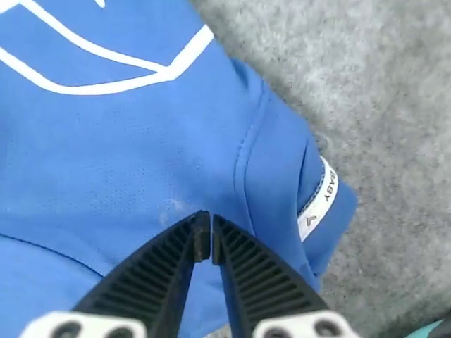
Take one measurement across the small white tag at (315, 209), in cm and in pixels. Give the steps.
Real span ~ 3.4 cm
Edges: (304, 239), (331, 167)
Span in the image = sqrt((331 - 304)**2 + (239 - 167)**2) = 77 px
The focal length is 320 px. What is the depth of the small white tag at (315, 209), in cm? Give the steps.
Depth = focal length * real span / span in the image = 320 * 3.4 / 77 = 14.1 cm
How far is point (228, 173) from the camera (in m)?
0.129
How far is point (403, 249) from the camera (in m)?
0.170
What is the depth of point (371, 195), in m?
0.158
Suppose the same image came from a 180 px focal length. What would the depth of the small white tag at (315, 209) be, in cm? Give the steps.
Depth = focal length * real span / span in the image = 180 * 3.4 / 77 = 7.9 cm
